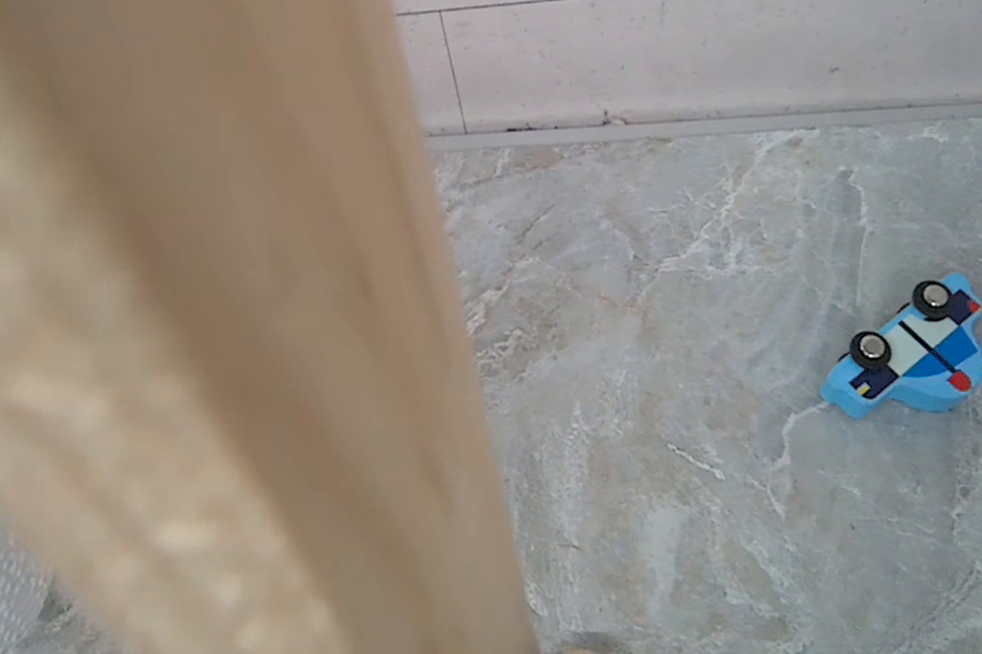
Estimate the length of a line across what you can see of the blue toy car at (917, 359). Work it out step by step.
True size ~ 7.6 cm
Edge pixels: (849, 414), (981, 309)
Apparent size = sqrt((981 - 849)**2 + (414 - 309)**2) = 169 px
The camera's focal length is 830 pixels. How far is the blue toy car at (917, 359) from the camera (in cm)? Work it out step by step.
Distance = focal length * true size / apparent size = 830 * 7.6 / 169 = 37.3 cm
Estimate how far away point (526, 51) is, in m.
0.51
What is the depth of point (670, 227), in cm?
46.0
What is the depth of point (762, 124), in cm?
49.6
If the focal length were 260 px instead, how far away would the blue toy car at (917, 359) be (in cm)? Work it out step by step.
Distance = focal length * true size / apparent size = 260 * 7.6 / 169 = 11.7 cm
